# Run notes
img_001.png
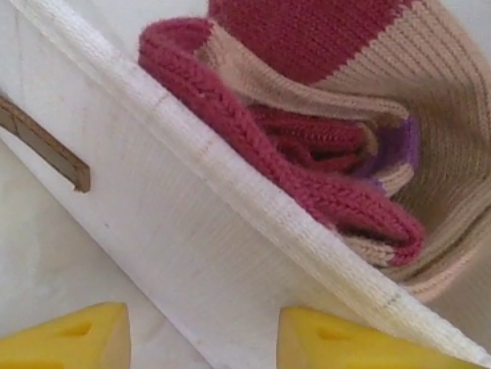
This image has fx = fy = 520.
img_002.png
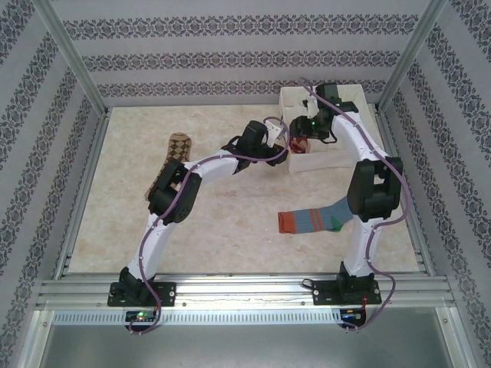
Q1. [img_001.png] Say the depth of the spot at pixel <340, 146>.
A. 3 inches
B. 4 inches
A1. B. 4 inches

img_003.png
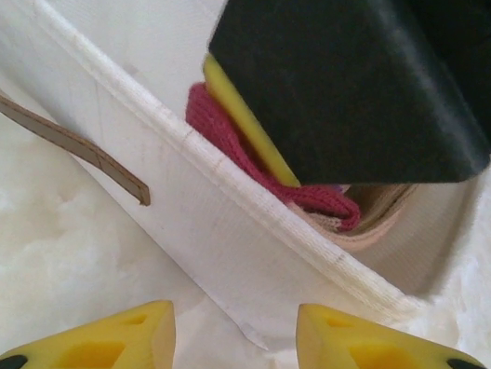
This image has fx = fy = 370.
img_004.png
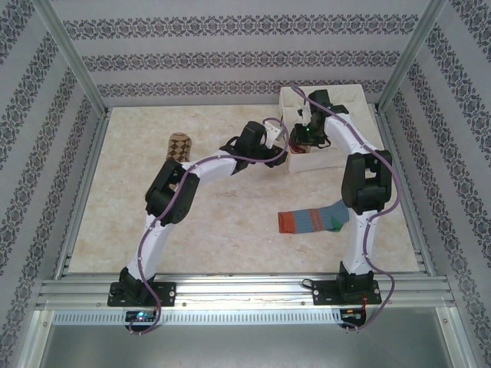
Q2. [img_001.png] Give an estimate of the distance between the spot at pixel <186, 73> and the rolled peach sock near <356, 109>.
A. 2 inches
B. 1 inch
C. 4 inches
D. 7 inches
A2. A. 2 inches

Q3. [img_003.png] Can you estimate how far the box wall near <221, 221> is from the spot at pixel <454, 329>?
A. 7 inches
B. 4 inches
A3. A. 7 inches

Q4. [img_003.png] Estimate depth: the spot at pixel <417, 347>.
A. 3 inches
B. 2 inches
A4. A. 3 inches

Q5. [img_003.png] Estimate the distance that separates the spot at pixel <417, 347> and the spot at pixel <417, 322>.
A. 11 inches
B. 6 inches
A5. B. 6 inches

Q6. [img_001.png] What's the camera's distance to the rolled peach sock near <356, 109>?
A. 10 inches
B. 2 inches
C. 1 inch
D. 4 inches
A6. D. 4 inches

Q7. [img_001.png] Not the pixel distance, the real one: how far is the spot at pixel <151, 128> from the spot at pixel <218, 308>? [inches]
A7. 2 inches

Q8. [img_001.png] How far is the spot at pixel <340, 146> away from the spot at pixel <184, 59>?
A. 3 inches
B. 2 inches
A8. B. 2 inches

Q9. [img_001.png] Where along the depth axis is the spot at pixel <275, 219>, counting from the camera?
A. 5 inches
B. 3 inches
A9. B. 3 inches

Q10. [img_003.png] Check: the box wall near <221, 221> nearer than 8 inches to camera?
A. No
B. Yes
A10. B. Yes

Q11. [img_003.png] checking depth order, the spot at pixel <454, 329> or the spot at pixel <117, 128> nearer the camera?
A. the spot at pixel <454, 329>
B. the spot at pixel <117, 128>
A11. B. the spot at pixel <117, 128>

